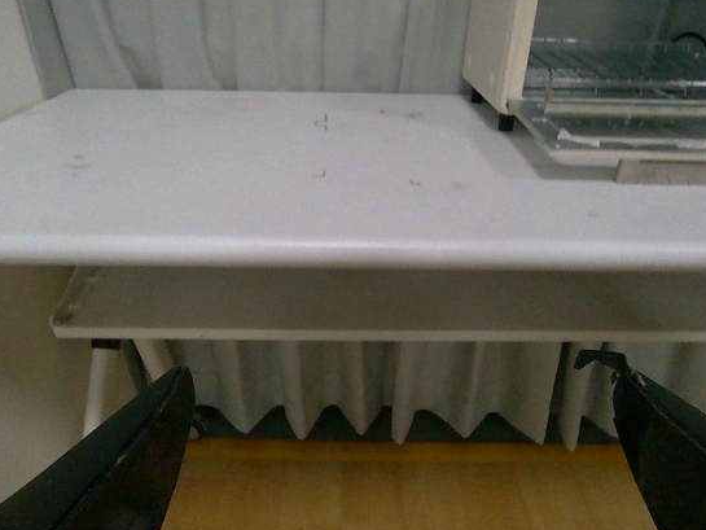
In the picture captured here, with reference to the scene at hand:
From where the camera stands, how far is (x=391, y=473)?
0.969 m

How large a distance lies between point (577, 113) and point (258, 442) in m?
0.805

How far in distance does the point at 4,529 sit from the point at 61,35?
829mm

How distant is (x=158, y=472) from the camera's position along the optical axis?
86 mm

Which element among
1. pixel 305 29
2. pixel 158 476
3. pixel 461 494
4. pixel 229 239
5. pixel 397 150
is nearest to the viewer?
pixel 158 476

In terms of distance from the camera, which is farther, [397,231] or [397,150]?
[397,150]

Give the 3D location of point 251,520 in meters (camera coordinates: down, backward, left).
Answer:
(0.449, -0.906, 0.178)

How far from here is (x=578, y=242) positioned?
410 millimetres

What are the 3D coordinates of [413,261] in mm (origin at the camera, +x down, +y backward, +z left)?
(-3, -410, -48)

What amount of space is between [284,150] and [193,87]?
0.925 ft

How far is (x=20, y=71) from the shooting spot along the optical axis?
26.74 inches

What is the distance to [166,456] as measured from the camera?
88 mm

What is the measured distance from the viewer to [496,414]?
1.065m

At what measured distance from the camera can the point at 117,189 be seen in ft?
1.599

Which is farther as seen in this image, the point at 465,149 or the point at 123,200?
the point at 465,149

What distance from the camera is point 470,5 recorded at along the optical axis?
0.698 m

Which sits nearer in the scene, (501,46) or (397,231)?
(397,231)

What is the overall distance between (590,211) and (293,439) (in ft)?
2.473

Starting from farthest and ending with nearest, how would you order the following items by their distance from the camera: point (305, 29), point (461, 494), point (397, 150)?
point (461, 494) → point (305, 29) → point (397, 150)

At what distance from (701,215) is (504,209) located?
17.0cm

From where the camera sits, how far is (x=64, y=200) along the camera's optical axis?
46.6 centimetres

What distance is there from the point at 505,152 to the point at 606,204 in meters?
0.146

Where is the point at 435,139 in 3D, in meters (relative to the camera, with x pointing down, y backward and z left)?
(-0.149, -0.614, -0.098)
